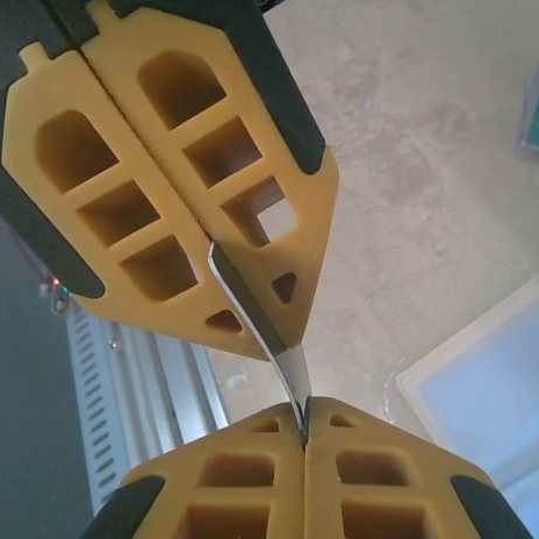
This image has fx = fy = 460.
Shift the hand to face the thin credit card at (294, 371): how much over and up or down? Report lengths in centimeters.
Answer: Left 0.3 centimetres, up 1.3 centimetres.
